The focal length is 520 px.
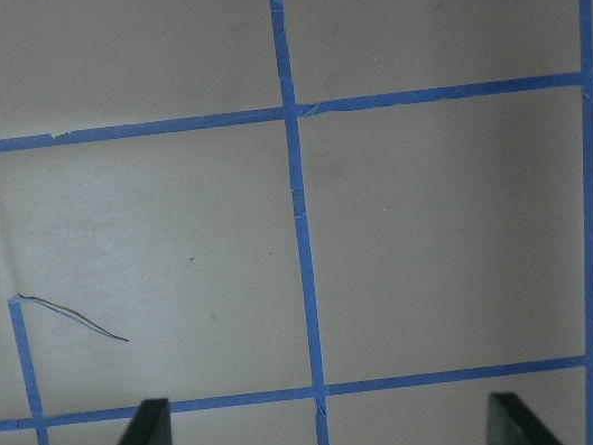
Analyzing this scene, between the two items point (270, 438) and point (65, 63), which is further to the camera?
point (270, 438)

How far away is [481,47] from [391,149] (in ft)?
0.34

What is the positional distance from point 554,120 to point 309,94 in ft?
0.65

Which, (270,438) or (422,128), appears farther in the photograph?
(270,438)

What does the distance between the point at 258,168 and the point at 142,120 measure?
99mm

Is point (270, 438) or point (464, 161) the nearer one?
point (464, 161)

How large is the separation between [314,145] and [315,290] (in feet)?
0.40

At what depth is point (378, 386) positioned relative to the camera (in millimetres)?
459

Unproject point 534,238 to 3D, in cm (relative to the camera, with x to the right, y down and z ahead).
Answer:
(19.9, 1.3, 44.1)

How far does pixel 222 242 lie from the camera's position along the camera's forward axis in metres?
0.43

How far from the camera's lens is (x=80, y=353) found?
1.460 ft

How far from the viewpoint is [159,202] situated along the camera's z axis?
0.42m

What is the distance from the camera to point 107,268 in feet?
1.42

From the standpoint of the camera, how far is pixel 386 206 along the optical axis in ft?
1.42

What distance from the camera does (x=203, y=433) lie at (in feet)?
1.52

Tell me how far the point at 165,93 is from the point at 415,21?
0.668ft

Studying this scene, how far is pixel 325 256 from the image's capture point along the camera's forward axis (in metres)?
0.44

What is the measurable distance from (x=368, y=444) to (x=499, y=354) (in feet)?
0.46

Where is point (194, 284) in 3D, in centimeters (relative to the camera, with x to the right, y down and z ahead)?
(-8.6, 5.2, 43.8)

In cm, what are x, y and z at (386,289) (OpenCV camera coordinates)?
(7.6, 5.7, 44.4)

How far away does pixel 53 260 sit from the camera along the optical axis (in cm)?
43.0
